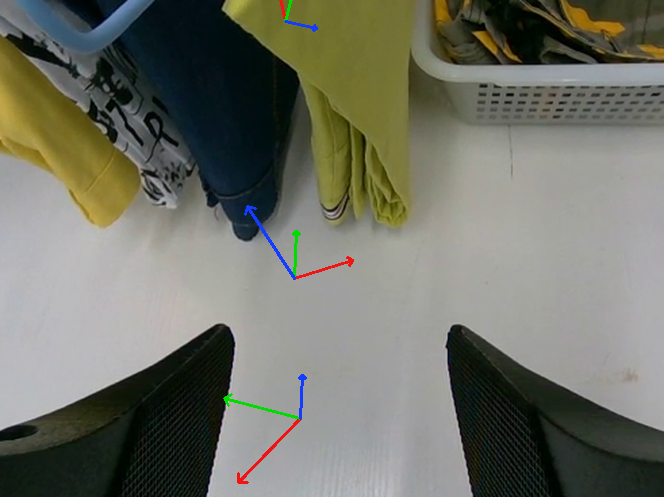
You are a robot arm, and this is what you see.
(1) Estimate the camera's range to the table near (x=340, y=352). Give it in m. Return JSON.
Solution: {"estimate_m": 0.413}
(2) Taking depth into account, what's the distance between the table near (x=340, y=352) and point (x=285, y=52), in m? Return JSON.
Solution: {"estimate_m": 0.262}
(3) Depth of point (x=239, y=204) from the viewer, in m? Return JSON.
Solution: {"estimate_m": 0.415}
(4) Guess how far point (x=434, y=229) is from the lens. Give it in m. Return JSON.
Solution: {"estimate_m": 0.441}
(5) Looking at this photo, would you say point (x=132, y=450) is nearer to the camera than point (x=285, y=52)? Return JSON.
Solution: {"estimate": true}
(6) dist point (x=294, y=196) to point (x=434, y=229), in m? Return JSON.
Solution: {"estimate_m": 0.130}
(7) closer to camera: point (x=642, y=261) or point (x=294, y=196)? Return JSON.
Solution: {"estimate": "point (x=642, y=261)"}
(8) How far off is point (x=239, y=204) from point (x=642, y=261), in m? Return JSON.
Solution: {"estimate_m": 0.313}
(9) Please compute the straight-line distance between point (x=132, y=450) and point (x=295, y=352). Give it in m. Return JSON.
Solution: {"estimate_m": 0.344}
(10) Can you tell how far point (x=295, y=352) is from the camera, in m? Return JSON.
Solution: {"estimate_m": 0.420}
